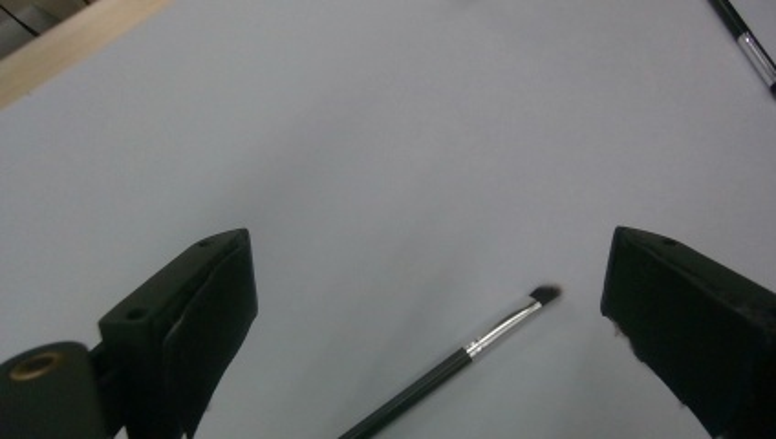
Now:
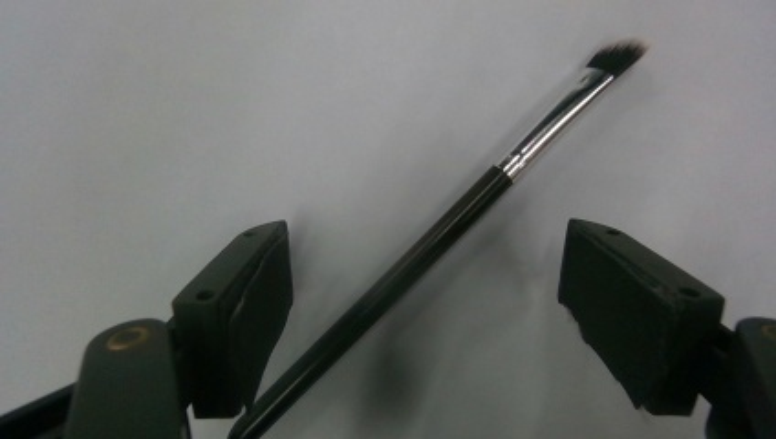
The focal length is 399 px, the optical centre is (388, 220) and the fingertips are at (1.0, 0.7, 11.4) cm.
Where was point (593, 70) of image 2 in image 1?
[531, 298]
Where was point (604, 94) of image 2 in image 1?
[538, 314]
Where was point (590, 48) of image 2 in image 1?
[533, 285]
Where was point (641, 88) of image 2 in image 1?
[568, 313]
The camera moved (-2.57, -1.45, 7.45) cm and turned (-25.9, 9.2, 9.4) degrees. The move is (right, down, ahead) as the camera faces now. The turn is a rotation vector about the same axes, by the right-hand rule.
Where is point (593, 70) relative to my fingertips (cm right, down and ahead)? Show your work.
In image 1: (531, 298)
Lens distortion: small
Corrected for the turn = (531, 298) rotated by (25.9, -9.2, -9.4) degrees = (460, 96)
Parallax in x = 460 - 593 = -133 px
Pixels from centre = 460 - 388 = 72 px
Depth = (focal length * move right - pixels from centre * move ahead) / parallax = (399 * (-2.57) - 72 * 7.45) / (-133) = (-1025.43 - 536.4) / (-133) = -1561.83 / (-133) = 11.7 cm
Right of the camera = (x - centre x) * depth / focal length = (593 - 388) * 11.7 / 399 = 6.0 cm
Down from the camera = (y - centre y) * depth / focal length = (70 - 220) * 11.7 / 399 = -4.4 cm
From the fingertips = (right, down, depth) - fingertips = (6.0, -4.4, 11.7) - (1.0, 0.7, 11.4) = (5.0, -5.1, 0.3) cm
Between the fingers? no
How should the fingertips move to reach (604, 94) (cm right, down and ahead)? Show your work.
In image 1: (538, 314)
Lens distortion: small
Corrected for the turn = (538, 314) rotated by (25.9, -9.2, -9.4) degrees = (467, 111)
Parallax in x = 467 - 604 = -137 px
Pixels from centre = 467 - 388 = 79 px
Depth = (focal length * move right - pixels from centre * move ahead) / parallax = (399 * (-2.57) - 79 * 7.45) / (-137) = (-1025.43 - 588.55) / (-137) = -1613.98 / (-137) = 11.8 cm
Right of the camera = (x - centre x) * depth / focal length = (604 - 388) * 11.8 / 399 = 6.4 cm
Down from the camera = (y - centre y) * depth / focal length = (94 - 220) * 11.8 / 399 = -3.7 cm
From the fingertips = (right, down, depth) - fingertips = (6.4, -3.7, 11.8) - (1.0, 0.7, 11.4) = (5.4, -4.4, 0.4) cm
Between the fingers? no
